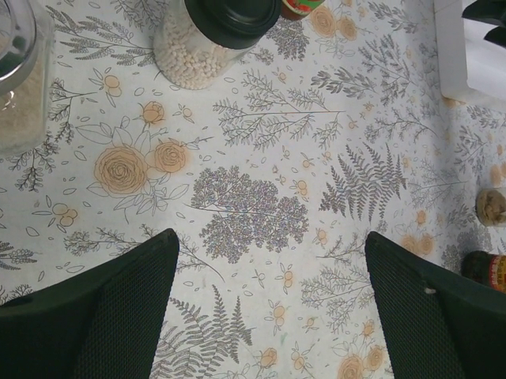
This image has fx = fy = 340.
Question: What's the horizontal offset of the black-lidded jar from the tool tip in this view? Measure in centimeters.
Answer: Left 4.0 cm.

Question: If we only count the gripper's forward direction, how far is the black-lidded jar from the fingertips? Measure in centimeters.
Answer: Around 14.0 cm.

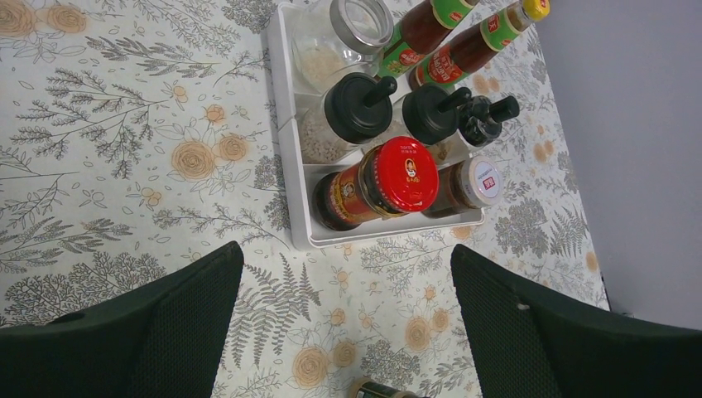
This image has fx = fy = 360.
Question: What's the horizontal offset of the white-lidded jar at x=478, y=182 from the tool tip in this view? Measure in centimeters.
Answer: Right 14.6 cm.

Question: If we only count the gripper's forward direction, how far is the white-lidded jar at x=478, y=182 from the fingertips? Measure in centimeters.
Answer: Around 19.7 cm.

